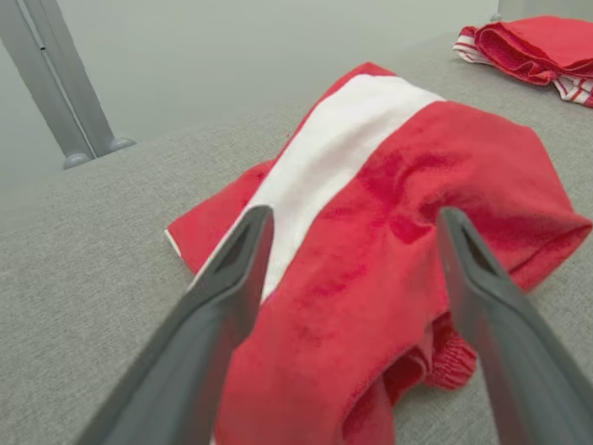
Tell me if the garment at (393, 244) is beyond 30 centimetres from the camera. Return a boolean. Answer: False
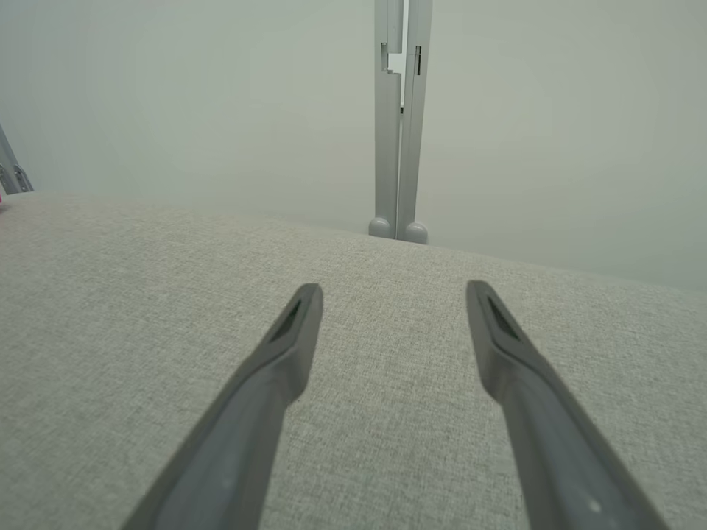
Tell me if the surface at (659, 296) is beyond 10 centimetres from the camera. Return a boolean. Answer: True
